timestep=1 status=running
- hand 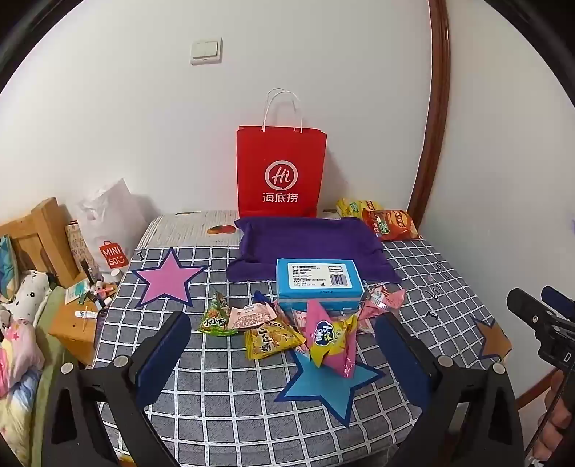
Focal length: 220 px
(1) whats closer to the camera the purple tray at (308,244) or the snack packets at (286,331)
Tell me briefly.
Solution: Should be the snack packets.
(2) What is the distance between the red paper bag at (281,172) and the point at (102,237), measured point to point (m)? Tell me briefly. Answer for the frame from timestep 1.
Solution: roughly 0.566 metres
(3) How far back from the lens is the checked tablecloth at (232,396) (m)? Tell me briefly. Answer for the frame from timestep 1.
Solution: Maybe 0.243 metres.
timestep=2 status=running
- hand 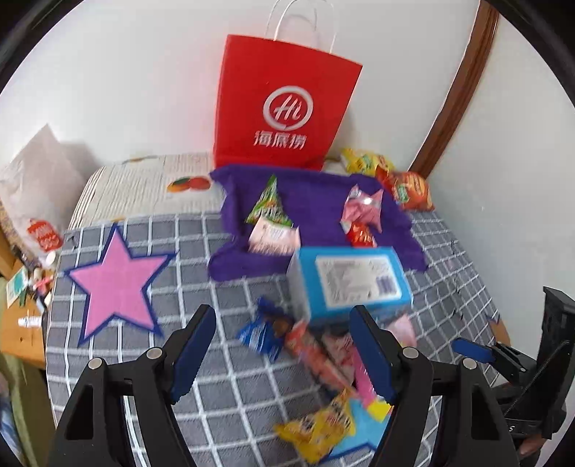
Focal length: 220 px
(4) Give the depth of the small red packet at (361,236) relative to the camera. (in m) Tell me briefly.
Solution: The small red packet at (361,236) sits about 0.362 metres away.
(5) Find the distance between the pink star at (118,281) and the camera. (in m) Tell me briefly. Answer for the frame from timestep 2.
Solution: Somewhere near 0.228 metres.
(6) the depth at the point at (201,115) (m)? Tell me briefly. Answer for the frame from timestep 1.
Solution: About 0.544 metres.
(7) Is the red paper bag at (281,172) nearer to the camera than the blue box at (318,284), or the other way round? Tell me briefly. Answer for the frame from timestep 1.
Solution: The closer one is the blue box.
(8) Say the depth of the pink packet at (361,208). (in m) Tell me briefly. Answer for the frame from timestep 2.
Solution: Approximately 0.387 metres.
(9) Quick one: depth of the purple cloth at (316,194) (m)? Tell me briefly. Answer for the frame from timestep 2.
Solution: 0.439 metres from the camera.
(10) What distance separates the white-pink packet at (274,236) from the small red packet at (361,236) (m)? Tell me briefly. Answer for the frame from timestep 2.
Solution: It comes to 0.151 metres.
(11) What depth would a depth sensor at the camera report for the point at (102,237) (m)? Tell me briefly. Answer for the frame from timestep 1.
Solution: The point at (102,237) sits about 0.503 metres away.
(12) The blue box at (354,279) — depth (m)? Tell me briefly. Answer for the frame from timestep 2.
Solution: About 0.254 metres from the camera.
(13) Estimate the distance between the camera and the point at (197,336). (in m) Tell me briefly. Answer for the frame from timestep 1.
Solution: Maybe 0.326 metres.
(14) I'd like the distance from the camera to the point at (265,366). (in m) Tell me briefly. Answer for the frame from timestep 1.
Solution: Roughly 0.293 metres from the viewpoint.
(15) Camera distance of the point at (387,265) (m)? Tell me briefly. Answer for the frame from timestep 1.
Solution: Estimated at 0.474 metres.
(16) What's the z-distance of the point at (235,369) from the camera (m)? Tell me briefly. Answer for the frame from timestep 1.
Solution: About 0.283 metres from the camera.
